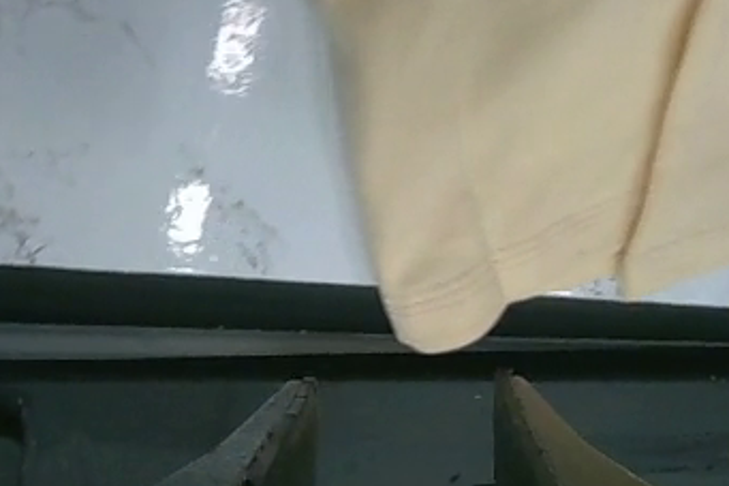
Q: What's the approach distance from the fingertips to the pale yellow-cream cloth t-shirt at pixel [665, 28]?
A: 3.7 in
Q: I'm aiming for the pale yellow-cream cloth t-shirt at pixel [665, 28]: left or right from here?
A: right
